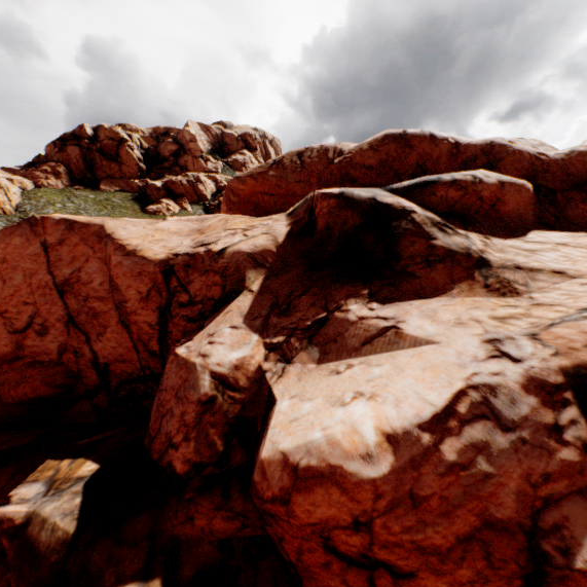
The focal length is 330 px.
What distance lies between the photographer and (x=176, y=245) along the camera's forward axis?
17424mm

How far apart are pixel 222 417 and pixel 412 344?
618cm

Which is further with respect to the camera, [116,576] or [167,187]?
[167,187]

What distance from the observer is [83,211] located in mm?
51863

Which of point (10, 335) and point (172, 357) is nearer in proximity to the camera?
point (172, 357)

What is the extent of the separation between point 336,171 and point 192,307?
42.4 ft

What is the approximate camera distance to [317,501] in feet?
21.1

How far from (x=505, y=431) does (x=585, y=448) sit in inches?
56.1

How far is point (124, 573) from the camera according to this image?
28.5 feet

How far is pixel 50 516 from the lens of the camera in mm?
9590

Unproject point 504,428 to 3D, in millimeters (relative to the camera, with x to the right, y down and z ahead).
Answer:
(4154, 2640, 6414)

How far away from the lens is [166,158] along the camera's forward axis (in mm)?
71251

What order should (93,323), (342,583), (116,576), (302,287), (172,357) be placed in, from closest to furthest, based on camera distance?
1. (342,583)
2. (116,576)
3. (172,357)
4. (302,287)
5. (93,323)

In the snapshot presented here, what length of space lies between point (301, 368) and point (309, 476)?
462 cm

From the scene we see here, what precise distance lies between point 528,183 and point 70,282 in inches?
964

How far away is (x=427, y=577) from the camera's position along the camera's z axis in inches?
244

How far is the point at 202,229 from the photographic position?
19042 millimetres

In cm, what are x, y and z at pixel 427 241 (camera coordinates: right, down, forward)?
(541, -213, 1297)

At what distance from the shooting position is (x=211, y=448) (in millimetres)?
9994

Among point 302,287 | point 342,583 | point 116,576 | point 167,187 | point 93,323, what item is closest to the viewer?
point 342,583

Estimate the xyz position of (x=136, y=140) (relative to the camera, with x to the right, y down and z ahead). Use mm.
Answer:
(-31591, -30980, 66472)

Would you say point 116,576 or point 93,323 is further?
point 93,323

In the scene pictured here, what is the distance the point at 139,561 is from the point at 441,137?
2267 centimetres
